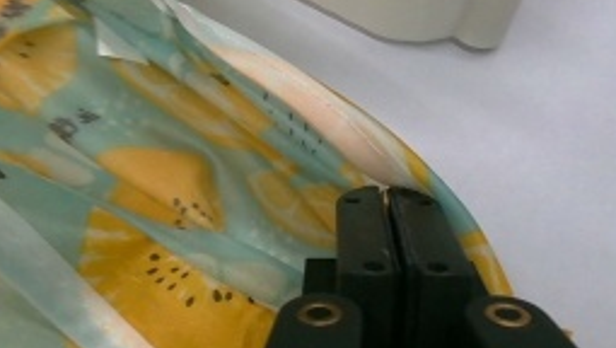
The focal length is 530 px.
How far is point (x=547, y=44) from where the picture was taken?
roughly 148 mm
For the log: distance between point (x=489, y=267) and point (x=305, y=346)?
roughly 45 mm
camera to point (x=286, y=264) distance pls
roughly 94 mm
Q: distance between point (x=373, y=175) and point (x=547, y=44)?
roughly 84 mm
